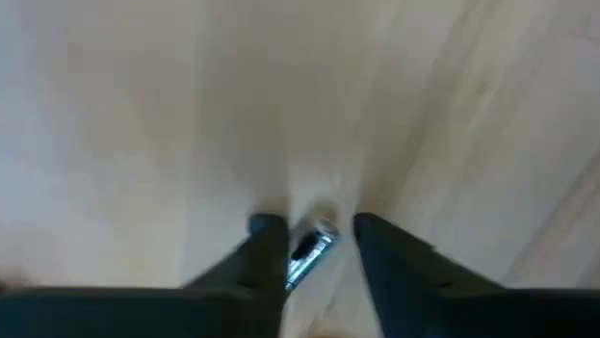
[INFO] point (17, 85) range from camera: 0.08 m
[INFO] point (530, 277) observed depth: 0.12 m
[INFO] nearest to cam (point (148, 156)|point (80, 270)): point (148, 156)
